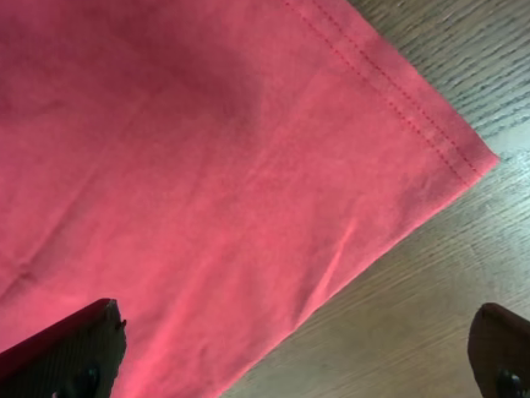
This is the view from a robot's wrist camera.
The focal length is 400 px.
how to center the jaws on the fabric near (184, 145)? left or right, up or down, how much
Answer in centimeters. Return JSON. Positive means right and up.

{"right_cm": -4.4, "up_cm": 1.7}

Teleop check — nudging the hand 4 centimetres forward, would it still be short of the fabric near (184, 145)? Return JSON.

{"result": true}

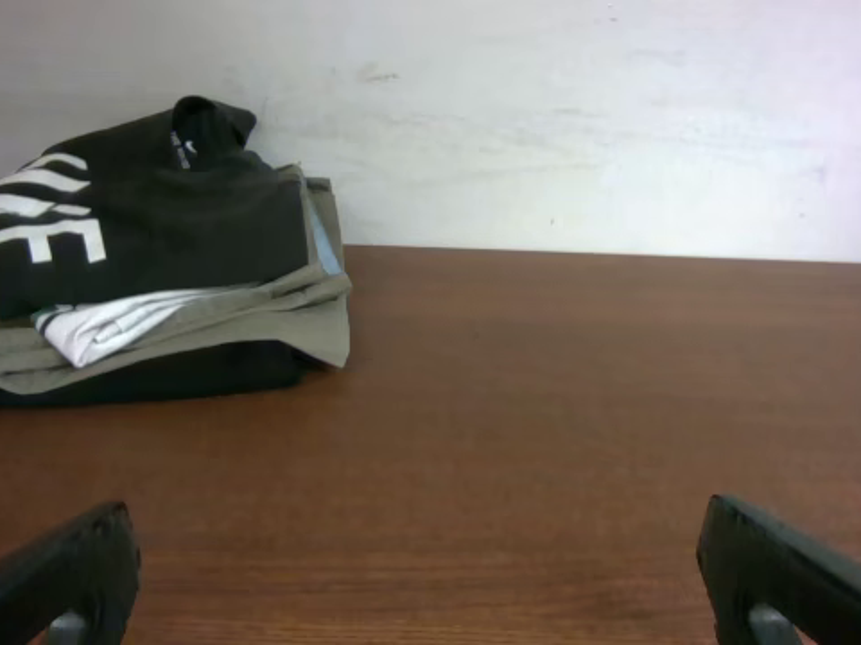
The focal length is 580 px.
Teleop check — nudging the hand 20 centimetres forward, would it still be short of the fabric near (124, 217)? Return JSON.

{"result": true}

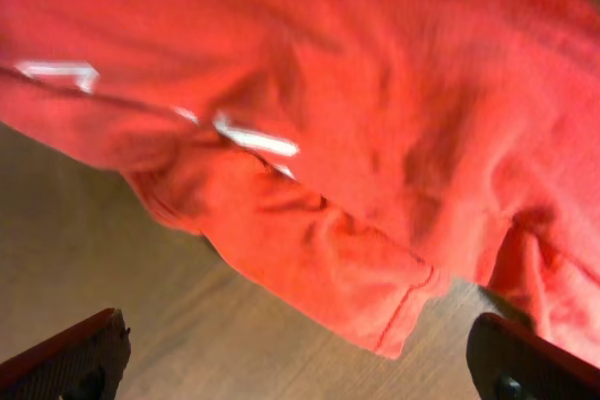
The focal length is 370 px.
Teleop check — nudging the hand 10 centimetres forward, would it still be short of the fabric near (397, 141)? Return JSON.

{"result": true}

